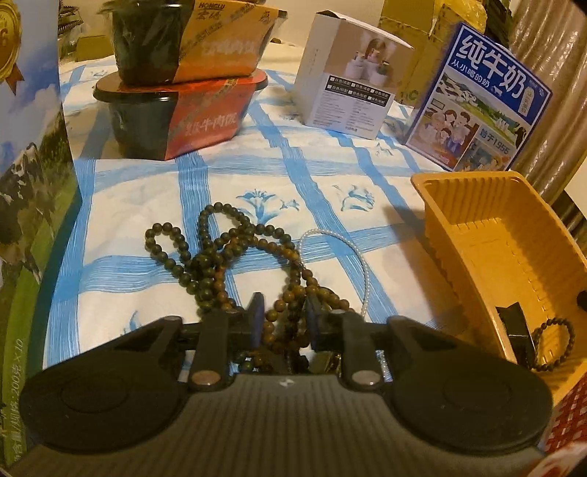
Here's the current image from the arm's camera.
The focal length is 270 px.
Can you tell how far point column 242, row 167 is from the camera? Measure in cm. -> 28 centimetres
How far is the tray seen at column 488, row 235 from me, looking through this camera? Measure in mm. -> 292 millimetres
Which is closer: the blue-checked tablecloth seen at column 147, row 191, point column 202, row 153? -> the blue-checked tablecloth seen at column 147, row 191
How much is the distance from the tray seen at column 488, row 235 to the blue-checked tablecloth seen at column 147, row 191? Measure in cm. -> 40 centimetres
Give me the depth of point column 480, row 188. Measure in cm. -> 28 centimetres
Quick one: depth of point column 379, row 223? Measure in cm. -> 28 centimetres
